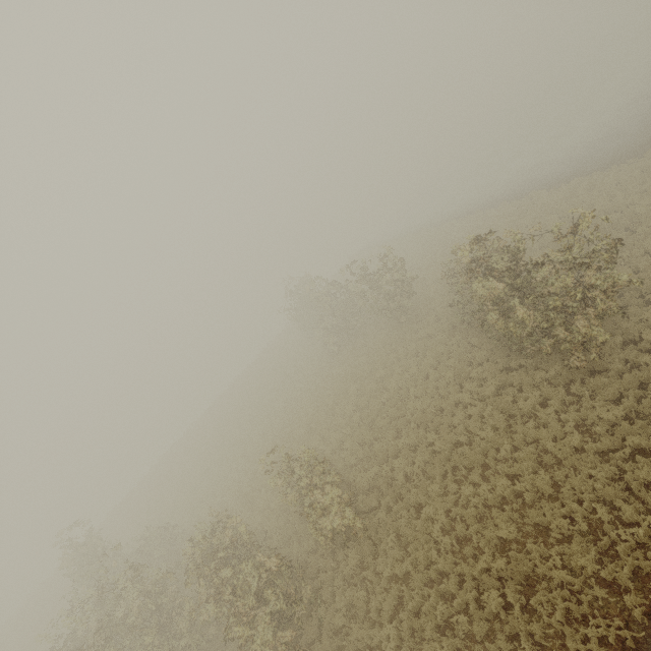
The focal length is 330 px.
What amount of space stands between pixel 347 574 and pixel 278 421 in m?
14.0

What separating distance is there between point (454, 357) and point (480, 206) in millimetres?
20071

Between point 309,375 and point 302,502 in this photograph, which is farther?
point 309,375

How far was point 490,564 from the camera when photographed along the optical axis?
30.8 ft

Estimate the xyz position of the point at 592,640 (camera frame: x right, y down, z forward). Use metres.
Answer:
(6.15, 7.25, 7.50)

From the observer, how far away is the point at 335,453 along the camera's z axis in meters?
18.6

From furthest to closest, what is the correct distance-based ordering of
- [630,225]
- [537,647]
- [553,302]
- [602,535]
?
[630,225] → [553,302] → [602,535] → [537,647]

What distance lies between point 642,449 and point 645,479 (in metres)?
0.93

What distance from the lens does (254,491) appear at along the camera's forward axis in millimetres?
21109

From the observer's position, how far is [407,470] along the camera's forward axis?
14.1 metres

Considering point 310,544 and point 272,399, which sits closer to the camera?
point 310,544

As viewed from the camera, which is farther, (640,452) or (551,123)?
(551,123)

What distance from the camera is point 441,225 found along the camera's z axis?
32.6 metres

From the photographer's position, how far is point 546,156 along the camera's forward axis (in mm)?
29328

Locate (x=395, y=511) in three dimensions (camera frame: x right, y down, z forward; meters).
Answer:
(2.80, 7.45, 13.07)

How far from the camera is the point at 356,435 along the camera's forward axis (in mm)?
17672

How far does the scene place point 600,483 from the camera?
9.34 m

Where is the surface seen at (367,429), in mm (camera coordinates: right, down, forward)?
(2282, 5635, 17594)

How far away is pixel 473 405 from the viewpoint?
14.6 metres

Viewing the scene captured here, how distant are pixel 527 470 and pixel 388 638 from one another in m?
6.94

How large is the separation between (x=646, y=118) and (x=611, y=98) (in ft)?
31.0

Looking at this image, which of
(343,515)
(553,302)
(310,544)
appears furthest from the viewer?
(310,544)
